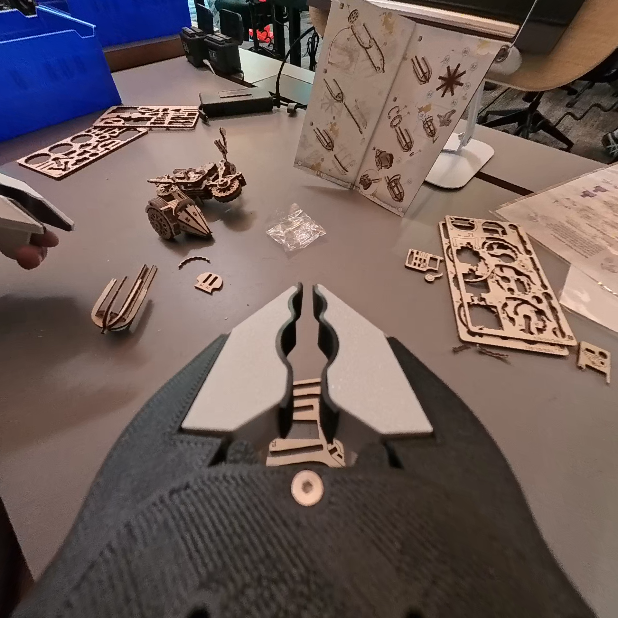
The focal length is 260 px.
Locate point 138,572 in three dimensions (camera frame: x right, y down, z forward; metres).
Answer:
(-0.026, 0.041, 0.040)

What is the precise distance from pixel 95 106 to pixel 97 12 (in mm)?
298

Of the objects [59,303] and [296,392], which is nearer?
[296,392]

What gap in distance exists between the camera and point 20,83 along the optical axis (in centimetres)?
39.0

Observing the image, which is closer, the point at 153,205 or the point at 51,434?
the point at 51,434

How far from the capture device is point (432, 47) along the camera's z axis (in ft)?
0.854

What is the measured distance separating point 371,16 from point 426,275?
26.8 centimetres

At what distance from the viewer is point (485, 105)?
2.142 meters

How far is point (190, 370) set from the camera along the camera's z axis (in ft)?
0.262

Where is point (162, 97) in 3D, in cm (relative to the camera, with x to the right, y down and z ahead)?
(-29.6, -42.7, 52.3)

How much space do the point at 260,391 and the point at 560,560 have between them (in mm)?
220

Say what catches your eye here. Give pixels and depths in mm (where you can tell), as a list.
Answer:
- instruction booklet [384, 117]: 307 mm
- wooden motorcycle model [200, 180]: 305 mm
- clear plastic bag [294, 230]
- grey table [334, 254]: 291 mm
- blue bin [50, 67]: 402 mm

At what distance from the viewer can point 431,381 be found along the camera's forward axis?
0.254 feet

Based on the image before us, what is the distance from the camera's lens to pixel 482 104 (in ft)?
7.044

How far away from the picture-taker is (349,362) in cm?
8.3

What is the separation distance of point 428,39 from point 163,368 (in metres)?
0.402

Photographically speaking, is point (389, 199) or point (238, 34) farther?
point (238, 34)

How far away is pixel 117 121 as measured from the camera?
17.78 inches
